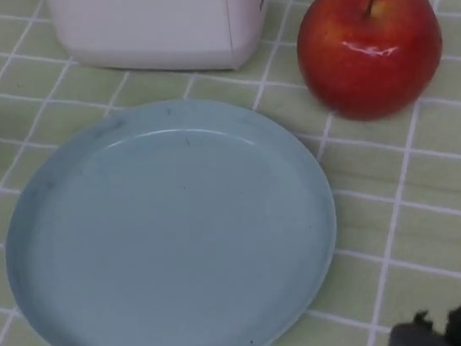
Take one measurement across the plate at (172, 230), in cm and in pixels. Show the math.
Real size ≈ 18.6 cm
Opposite edges: (6, 259), (336, 220)
Size in the image = √((336 − 6)² + (259 − 220)²) = 332 px
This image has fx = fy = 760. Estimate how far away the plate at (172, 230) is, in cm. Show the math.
Depth = focal length × real size / size in the image = 760 × 18.6 / 332 = 42.6 cm
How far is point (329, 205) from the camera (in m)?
0.413
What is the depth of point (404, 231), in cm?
41.3
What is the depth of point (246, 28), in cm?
45.7
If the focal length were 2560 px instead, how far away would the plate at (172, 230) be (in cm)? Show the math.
Depth = focal length × real size / size in the image = 2560 × 18.6 / 332 = 143.4 cm
